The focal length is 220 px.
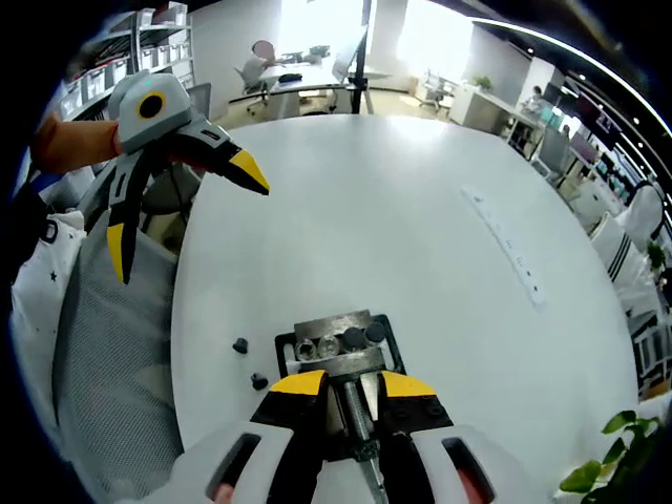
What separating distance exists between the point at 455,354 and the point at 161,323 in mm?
412

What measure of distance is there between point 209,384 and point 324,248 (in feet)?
0.79

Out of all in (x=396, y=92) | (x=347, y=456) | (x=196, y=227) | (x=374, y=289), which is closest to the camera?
(x=347, y=456)

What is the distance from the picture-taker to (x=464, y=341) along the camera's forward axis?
253 mm

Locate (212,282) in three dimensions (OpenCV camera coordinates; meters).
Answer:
(-0.187, 0.023, 0.272)

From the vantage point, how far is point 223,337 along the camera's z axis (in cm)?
23.4

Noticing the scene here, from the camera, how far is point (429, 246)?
33.3 cm

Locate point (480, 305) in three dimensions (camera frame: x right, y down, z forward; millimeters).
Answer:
(197, 56, 283)

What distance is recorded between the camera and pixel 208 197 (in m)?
0.36

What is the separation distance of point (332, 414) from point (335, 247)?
21.9cm

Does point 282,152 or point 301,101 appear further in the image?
point 301,101

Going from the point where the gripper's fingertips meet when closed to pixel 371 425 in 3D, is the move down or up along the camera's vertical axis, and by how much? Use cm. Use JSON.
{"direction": "down", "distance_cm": 8.5}

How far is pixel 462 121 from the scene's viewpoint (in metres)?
2.66

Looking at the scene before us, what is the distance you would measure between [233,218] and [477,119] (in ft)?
13.09

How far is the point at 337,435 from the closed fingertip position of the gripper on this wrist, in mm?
105

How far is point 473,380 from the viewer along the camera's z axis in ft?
0.73

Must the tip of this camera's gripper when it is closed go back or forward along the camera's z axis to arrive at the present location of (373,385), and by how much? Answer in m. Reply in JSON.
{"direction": "forward", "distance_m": 0.063}

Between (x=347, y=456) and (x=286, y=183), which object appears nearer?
(x=347, y=456)

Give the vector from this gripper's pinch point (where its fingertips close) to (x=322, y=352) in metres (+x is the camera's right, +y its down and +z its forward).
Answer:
(-0.025, 0.016, 0.067)

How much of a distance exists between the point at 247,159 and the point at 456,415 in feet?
1.15

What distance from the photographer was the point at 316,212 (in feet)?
1.16

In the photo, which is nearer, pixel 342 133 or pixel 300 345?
pixel 300 345

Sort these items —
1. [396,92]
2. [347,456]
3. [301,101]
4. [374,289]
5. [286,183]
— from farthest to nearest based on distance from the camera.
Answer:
[396,92]
[301,101]
[286,183]
[374,289]
[347,456]

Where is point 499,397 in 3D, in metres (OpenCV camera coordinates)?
(0.206, 0.176, 0.208)

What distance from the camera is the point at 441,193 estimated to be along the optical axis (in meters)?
0.41

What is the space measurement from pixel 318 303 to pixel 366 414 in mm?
143

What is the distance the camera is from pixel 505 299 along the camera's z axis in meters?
0.29
